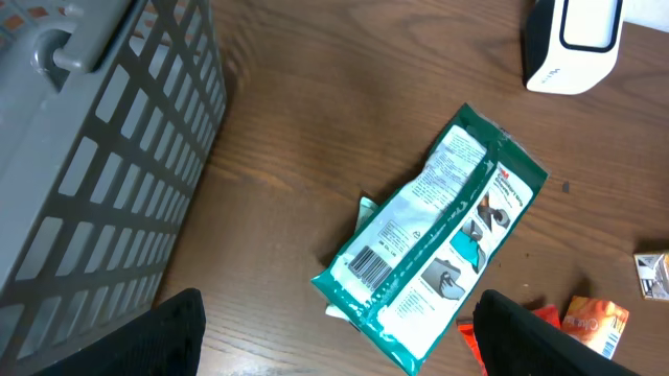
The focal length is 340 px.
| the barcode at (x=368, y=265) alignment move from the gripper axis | 3.1 cm right, 14.6 cm down |
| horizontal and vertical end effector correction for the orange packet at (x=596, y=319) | 27.1 cm right, 20.4 cm down |
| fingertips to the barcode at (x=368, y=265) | 24.9 cm |
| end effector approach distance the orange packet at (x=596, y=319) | 18.5 cm |
